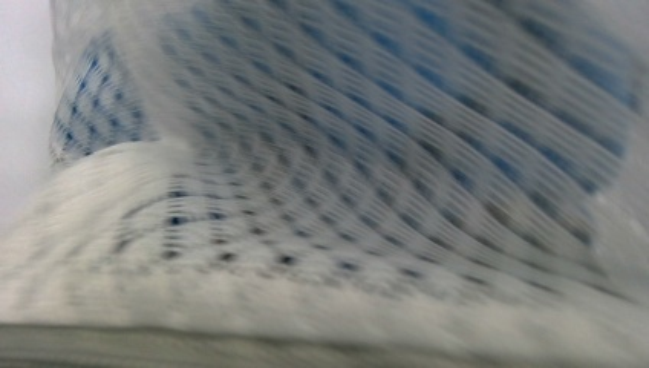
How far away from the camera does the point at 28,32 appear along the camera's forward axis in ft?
0.422

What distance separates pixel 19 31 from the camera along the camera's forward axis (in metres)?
0.128

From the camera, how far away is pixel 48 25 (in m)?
0.132

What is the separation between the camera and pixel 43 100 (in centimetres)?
10.1
